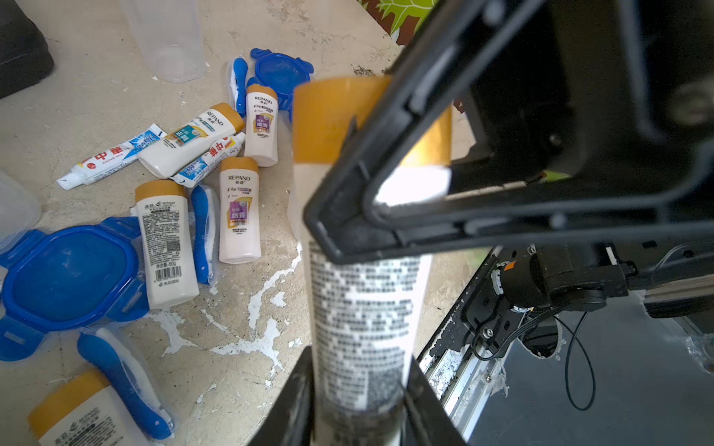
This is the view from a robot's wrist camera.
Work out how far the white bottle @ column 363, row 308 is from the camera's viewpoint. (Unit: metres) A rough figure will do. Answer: 0.06 m
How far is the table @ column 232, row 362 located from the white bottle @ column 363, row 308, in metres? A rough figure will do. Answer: 0.24 m
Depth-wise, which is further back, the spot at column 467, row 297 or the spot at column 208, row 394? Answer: the spot at column 467, row 297
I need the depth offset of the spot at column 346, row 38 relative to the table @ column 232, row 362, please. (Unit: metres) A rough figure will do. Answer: 0.28 m
